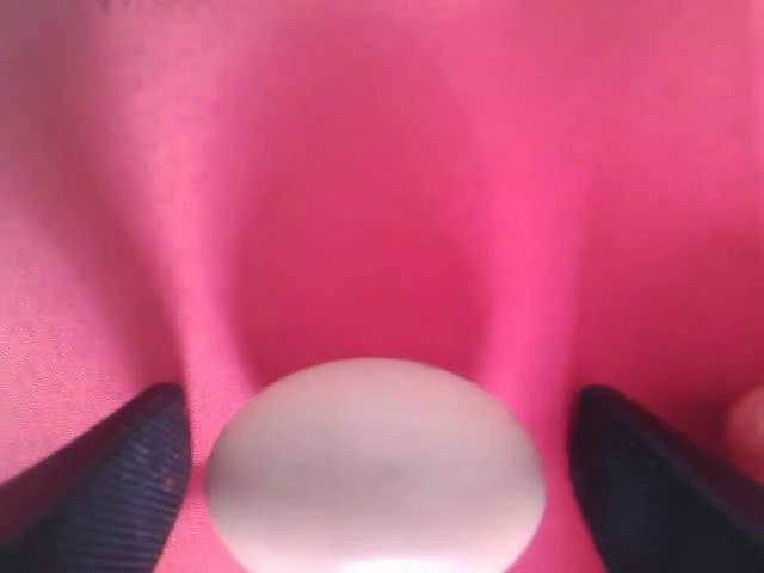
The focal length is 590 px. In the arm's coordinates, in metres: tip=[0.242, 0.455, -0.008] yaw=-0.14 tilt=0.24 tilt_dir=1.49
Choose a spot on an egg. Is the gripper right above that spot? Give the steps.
Egg: pixel (376, 467)
Where the gripper would land: (386, 427)
Offset right in the picture ≈ -0.002 m
Offset up in the picture ≈ 0.007 m, ignoring height (the point only appears below the landing spot because of the viewpoint)
Picture right, in the arm's axes = (cos(yaw), sin(yaw)) = (cos(-0.14), sin(-0.14)) = (0.990, -0.140)
Picture up, in the arm's axes = (-sin(yaw), cos(yaw)) = (0.140, 0.990)
Move = offset right · picture right + offset up · picture up = -0.002 · (0.990, -0.140) + 0.007 · (0.140, 0.990) = (-0.001, 0.007) m
Goal = tip + move = (0.242, 0.455) + (-0.001, 0.007) = (0.241, 0.462) m
Distance to move = √((-0.001)² + 0.007²) = 0.007 m
Lined up (within 0.02 m)? 0.007 < 0.02, so yes
